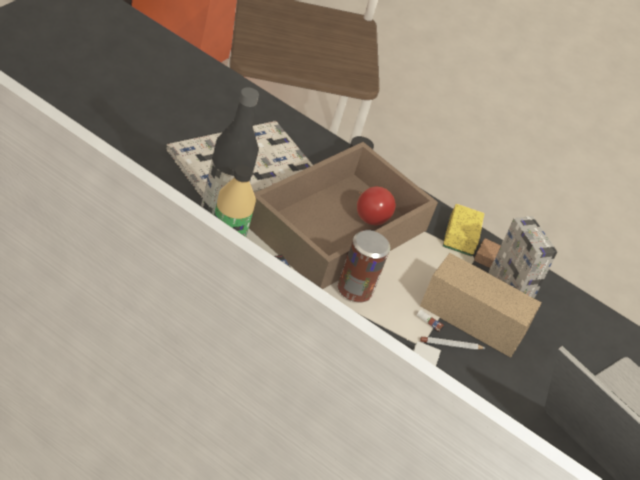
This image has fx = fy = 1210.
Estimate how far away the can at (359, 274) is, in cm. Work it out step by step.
Actual span ≈ 13.0 cm
Opposite edges: (350, 300), (376, 232)
Apparent span = √((376 − 350)² + (300 − 232)²) = 73 px
Distance = focal length × actual span ÷ apparent span = 1210 × 13.0 ÷ 73 = 215.5 cm
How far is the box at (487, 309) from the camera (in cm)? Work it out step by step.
Actual span ≈ 18.8 cm
Opposite edges: (431, 278), (526, 330)
Apparent span = √((526 − 431)² + (330 − 278)²) = 108 px
Distance = focal length × actual span ÷ apparent span = 1210 × 18.8 ÷ 108 = 210.6 cm
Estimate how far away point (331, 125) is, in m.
4.048
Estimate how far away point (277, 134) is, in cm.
242.2
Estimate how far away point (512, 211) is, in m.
3.988
